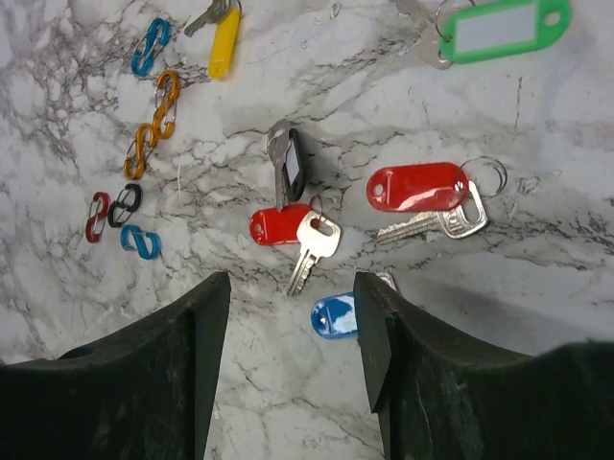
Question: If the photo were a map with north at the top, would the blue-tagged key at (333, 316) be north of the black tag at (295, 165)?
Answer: No

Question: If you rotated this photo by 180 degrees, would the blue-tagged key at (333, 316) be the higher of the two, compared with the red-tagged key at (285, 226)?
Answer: Yes

